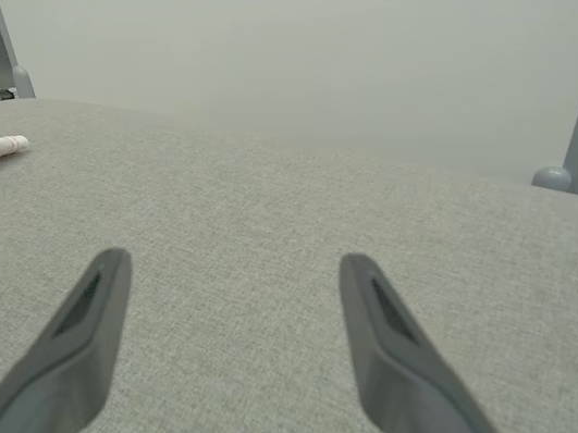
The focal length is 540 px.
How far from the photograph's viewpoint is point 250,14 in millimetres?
712

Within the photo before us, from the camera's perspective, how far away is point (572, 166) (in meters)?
0.615

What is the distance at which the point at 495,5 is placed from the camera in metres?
0.569

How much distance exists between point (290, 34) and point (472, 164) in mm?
282

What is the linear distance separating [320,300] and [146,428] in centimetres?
10.3

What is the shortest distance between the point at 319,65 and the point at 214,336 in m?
0.525

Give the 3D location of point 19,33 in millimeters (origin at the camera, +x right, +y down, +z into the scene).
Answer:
(-511, -349, 971)

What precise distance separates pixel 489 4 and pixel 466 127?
0.448ft

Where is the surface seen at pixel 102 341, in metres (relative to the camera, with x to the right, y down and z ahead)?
(-0.030, 0.020, 0.081)

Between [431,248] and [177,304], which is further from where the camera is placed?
[431,248]

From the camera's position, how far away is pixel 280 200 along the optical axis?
34.8cm

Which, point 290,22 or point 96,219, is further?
point 290,22

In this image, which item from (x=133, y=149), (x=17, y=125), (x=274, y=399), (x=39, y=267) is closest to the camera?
(x=274, y=399)

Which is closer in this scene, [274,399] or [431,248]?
[274,399]

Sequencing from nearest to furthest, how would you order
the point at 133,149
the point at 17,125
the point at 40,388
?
the point at 40,388
the point at 133,149
the point at 17,125

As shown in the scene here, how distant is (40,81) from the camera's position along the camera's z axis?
3.331ft

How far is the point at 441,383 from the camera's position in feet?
0.251

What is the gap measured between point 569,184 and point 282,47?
15.15 inches

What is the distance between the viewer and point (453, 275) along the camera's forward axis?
11.06 inches

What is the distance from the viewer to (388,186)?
37.2 centimetres

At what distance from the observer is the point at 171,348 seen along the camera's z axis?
0.785 ft

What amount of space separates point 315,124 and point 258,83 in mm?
101

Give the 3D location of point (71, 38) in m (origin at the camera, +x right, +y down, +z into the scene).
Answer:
(-0.381, -0.313, 0.907)
